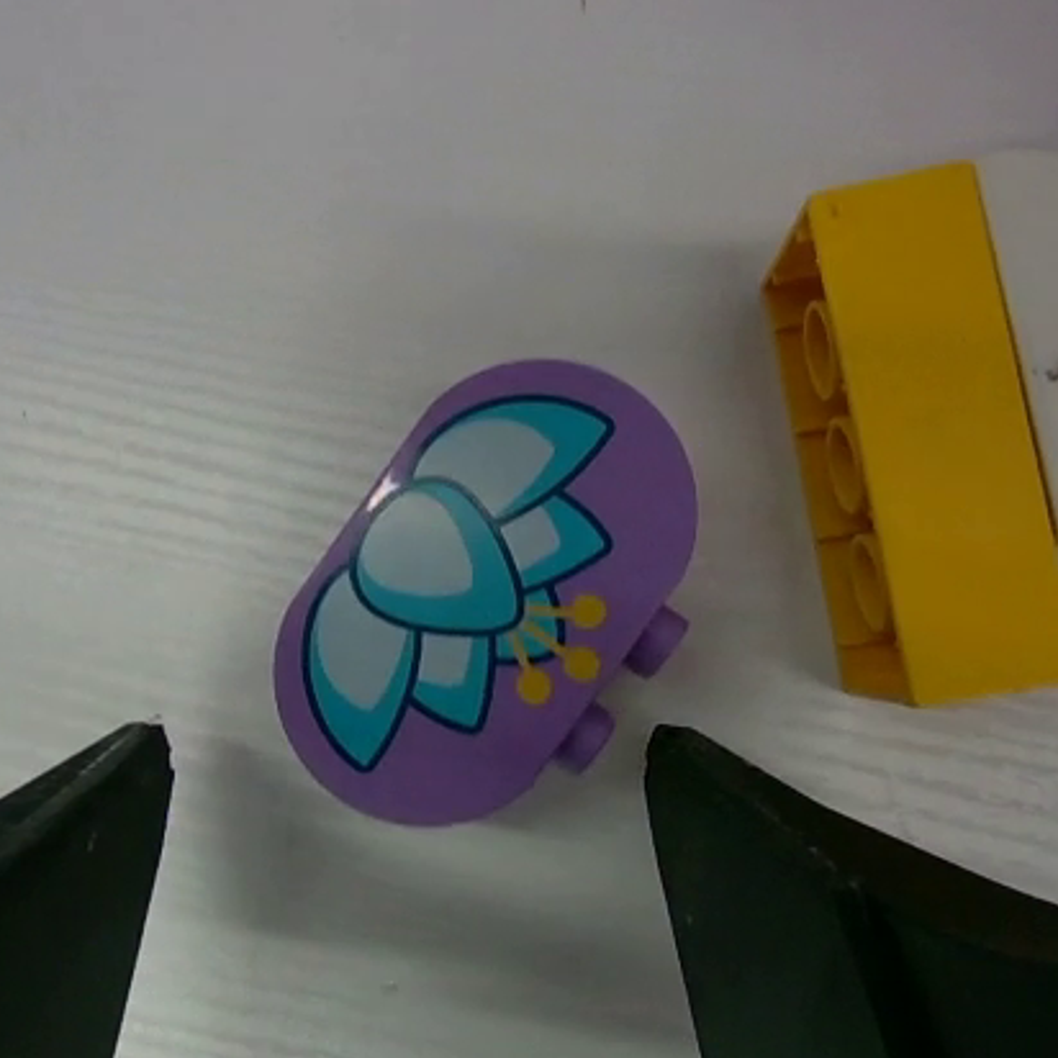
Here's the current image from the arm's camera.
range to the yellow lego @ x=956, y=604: 12 centimeters.
